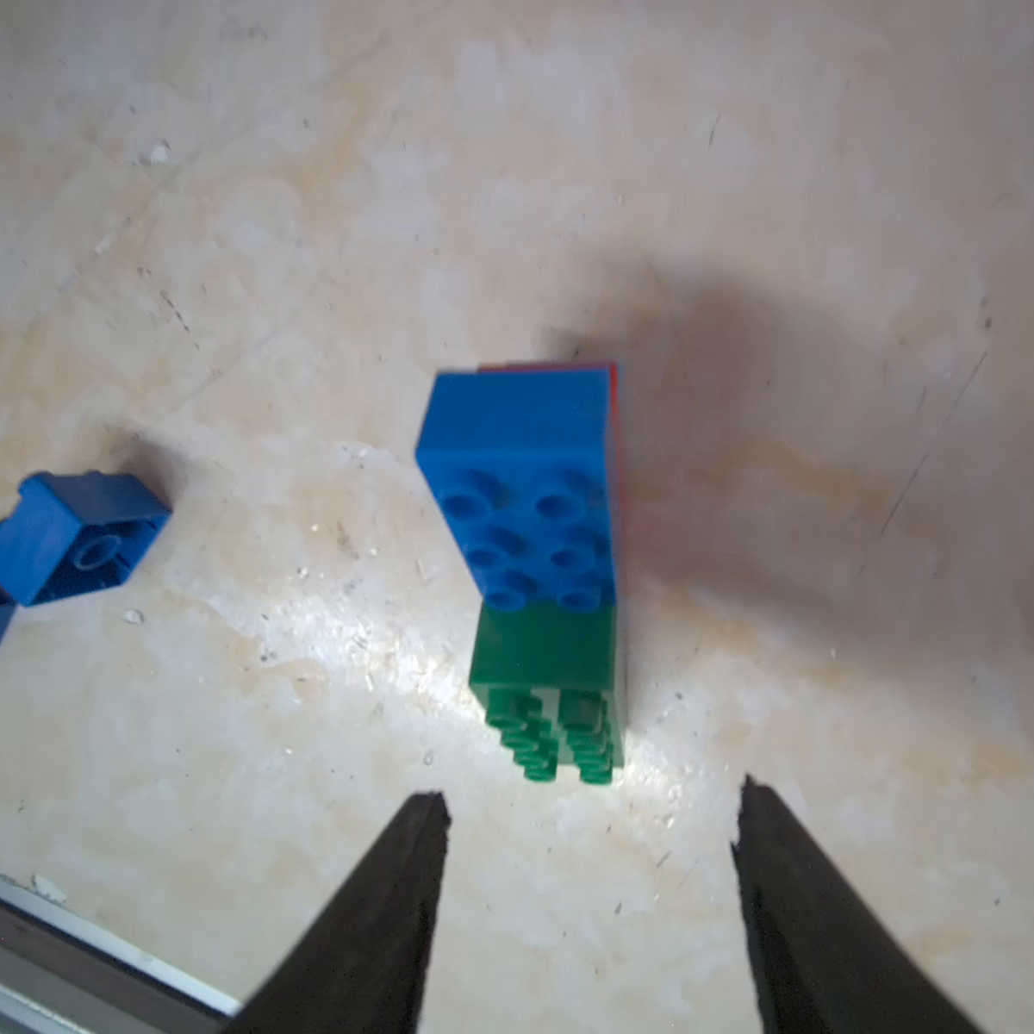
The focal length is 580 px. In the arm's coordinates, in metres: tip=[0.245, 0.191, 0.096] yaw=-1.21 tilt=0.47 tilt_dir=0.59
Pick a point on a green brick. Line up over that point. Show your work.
Green brick: at (546, 683)
Spot straight below the gripper: (606, 740)
Gap right in the image ≈ -0.012 m
Gap up in the image ≈ 0.016 m
Image right, in the arm's axes = (cos(yaw), sin(yaw)) = (cos(-1.21), sin(-1.21)) = (0.353, -0.936)
Image up, in the arm's axes = (-sin(yaw), cos(yaw)) = (0.936, 0.353)
Move = gap right * image right + gap up * image up = -0.012 * (0.353, -0.936) + 0.016 * (0.936, 0.353) = (0.011, 0.017) m
Target = tip + move = (0.245, 0.191) + (0.011, 0.017) = (0.256, 0.208) m
Distance to move = sqrt(0.011^2 + 0.017^2) = 0.02025 m
Lined up before moving (within 0.02 m)? 0.02025 >= 0.02, so no
